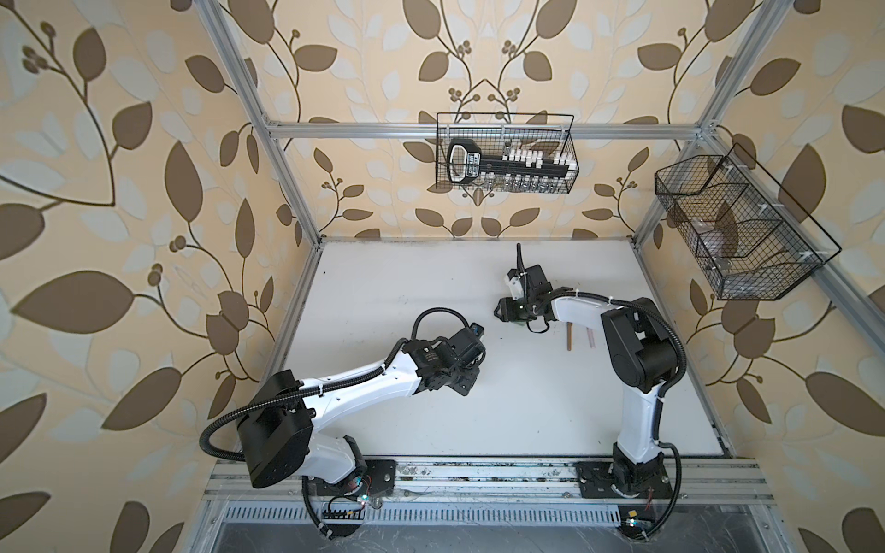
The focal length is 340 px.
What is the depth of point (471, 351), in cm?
63.3
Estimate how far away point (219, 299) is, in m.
0.782
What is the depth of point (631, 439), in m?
0.629
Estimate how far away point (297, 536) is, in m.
0.691
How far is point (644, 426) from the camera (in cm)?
59.3
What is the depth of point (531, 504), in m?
0.722
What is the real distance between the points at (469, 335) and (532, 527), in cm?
43.6
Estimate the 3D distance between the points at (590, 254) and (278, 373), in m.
1.064
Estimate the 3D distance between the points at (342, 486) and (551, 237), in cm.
99.5
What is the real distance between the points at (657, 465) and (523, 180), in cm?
68.9
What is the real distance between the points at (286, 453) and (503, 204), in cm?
93.2
